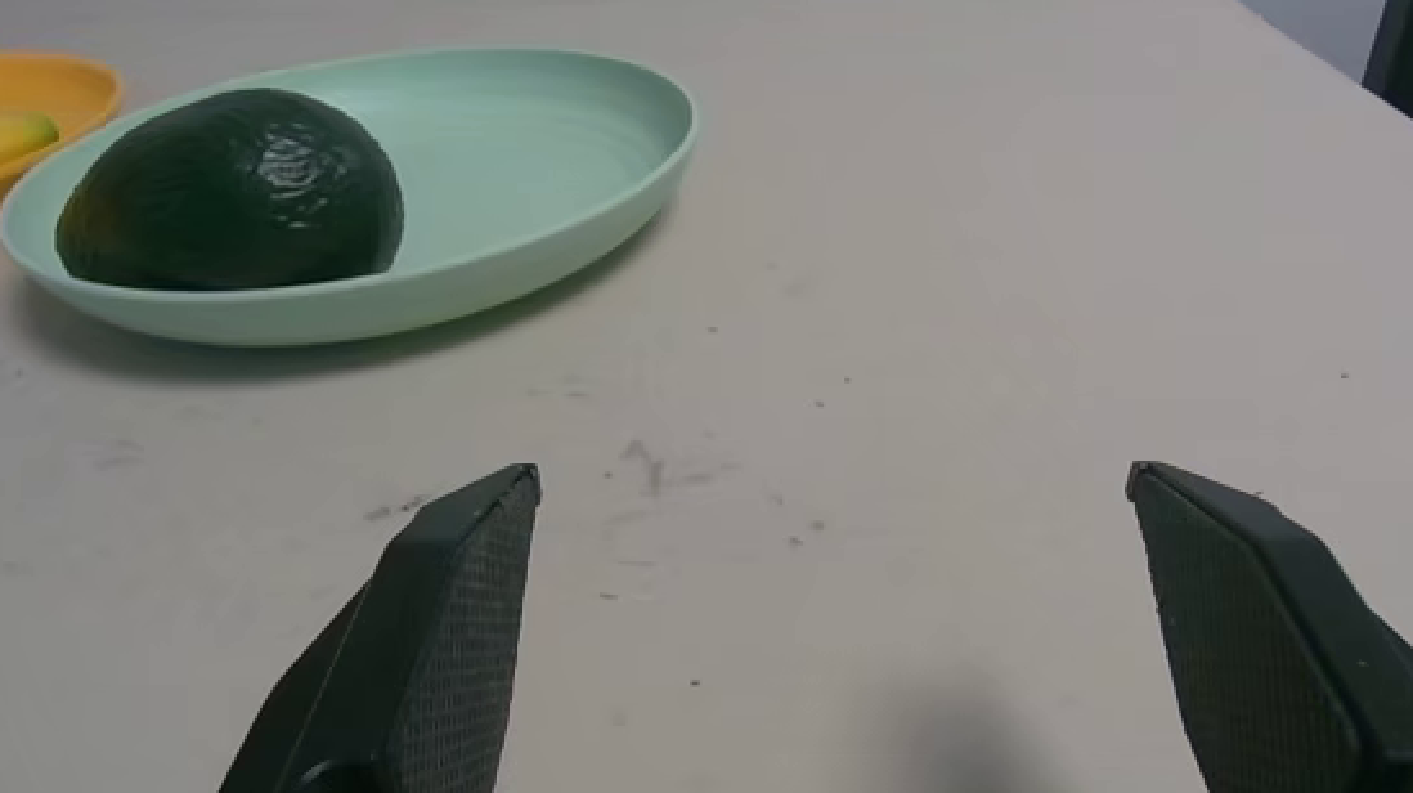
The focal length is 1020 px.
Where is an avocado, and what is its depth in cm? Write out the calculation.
Location: (253, 189)
Edge pixels: (75, 190), (397, 190)
Size in pixels = 397 - 75 = 322 px
True size ≈ 7.6 cm
Depth = focal length * true size / size in pixels = 1020 * 7.6 / 322 = 24.1 cm
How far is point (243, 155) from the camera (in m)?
0.236
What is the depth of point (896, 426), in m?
0.224
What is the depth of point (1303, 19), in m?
0.985
